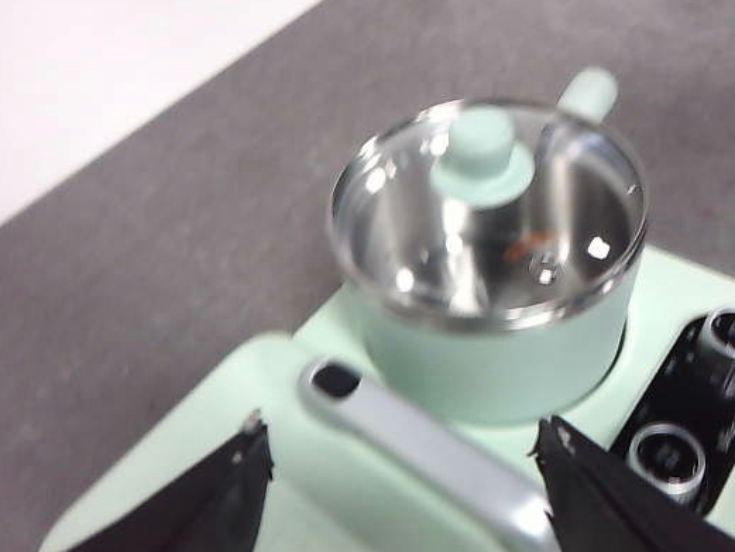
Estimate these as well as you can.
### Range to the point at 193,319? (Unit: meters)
About 0.501 meters.

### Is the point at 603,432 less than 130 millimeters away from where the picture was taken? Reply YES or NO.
NO

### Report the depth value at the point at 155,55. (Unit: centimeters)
67.7 centimeters, roughly.

